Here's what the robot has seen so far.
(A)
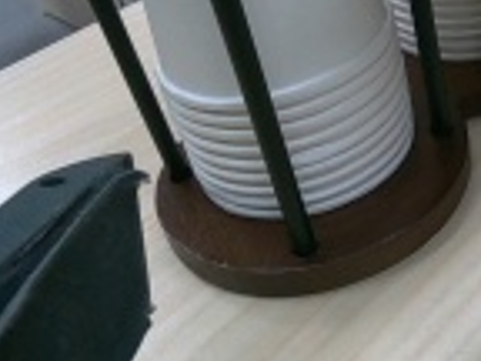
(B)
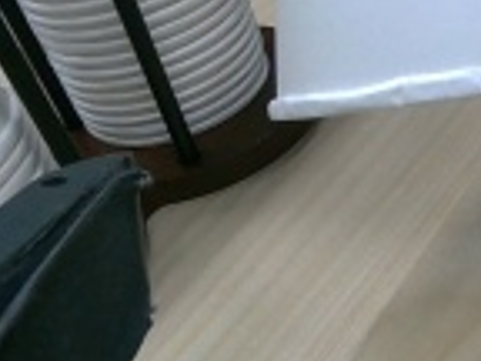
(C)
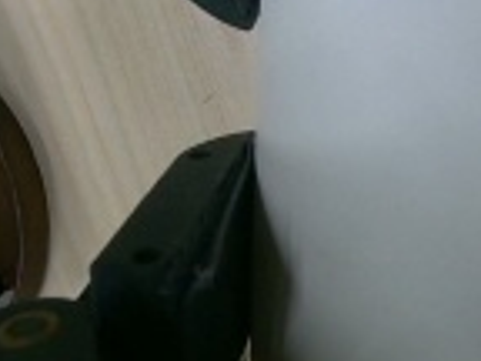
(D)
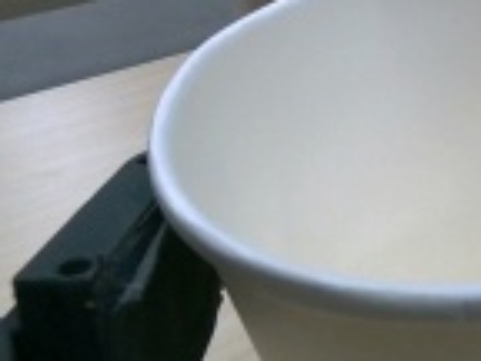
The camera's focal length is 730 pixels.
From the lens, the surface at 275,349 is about 0.069 m away.
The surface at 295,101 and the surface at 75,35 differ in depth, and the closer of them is the surface at 295,101.
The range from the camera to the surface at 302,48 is 0.098 m.
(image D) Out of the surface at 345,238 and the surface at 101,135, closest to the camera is the surface at 345,238.
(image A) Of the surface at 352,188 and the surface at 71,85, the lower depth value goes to the surface at 352,188.
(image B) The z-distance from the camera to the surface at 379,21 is 0.127 m.
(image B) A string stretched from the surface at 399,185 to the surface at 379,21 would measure 0.117 m.
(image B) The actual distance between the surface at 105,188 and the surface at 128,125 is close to 0.182 m.
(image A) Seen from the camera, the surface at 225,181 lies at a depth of 0.226 m.
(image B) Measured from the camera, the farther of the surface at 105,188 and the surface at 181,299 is the surface at 181,299.
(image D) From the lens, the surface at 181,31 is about 2.376 m away.
